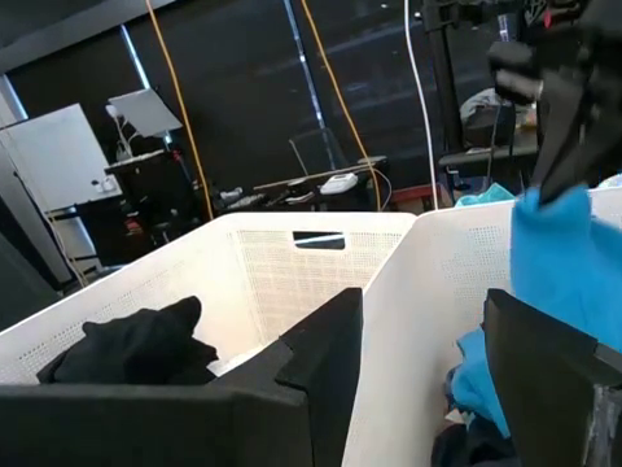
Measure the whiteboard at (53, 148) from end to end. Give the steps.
Real size ~ 72.0 cm
Edges: (39, 117), (77, 202)
Apparent size = sqrt((77 - 39)**2 + (202 - 117)**2) = 93 px
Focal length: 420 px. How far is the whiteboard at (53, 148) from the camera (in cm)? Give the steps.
Distance from the camera = focal length * real size / apparent size = 420 * 72.0 / 93 = 325.2 cm
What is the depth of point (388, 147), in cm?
326.0
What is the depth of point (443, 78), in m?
1.17
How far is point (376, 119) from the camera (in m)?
3.20
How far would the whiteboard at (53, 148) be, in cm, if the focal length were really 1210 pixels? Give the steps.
Distance from the camera = focal length * real size / apparent size = 1210 * 72.0 / 93 = 936.8 cm
